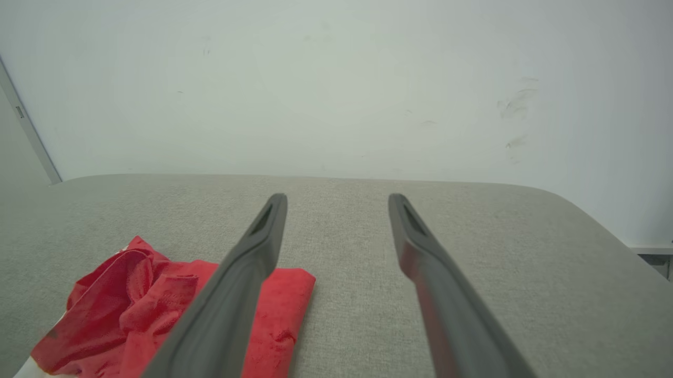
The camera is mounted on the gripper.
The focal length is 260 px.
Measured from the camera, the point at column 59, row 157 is 34.4 in away.
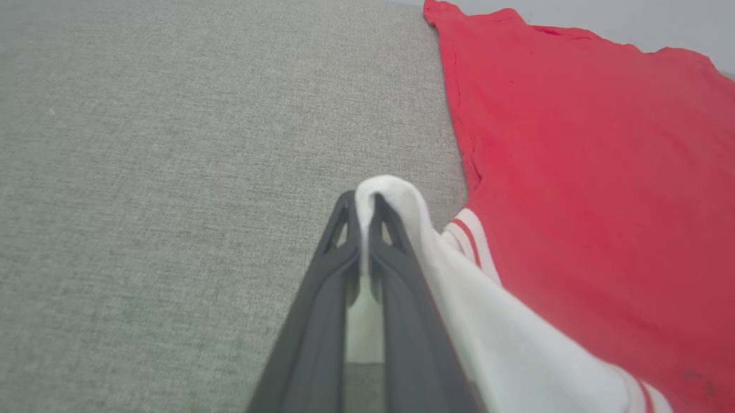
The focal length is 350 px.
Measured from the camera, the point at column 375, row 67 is 9.9 in away.
